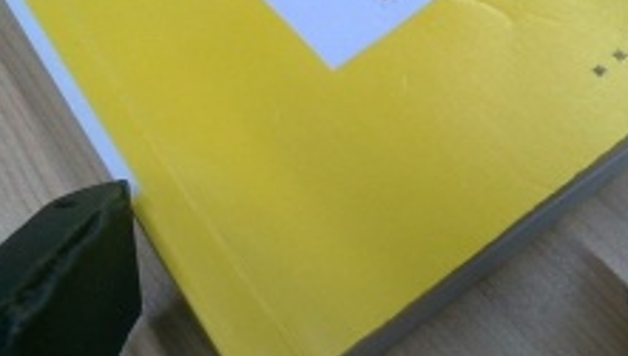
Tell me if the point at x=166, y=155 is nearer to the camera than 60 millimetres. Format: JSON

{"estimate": false}

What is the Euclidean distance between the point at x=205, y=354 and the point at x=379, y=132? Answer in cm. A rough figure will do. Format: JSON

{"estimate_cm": 5}

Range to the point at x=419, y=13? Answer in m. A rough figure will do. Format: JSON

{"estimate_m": 0.10}

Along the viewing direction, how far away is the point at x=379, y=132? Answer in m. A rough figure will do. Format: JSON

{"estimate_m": 0.10}

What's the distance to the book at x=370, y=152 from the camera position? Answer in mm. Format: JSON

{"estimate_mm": 95}

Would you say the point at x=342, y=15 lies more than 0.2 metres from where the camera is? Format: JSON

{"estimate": false}

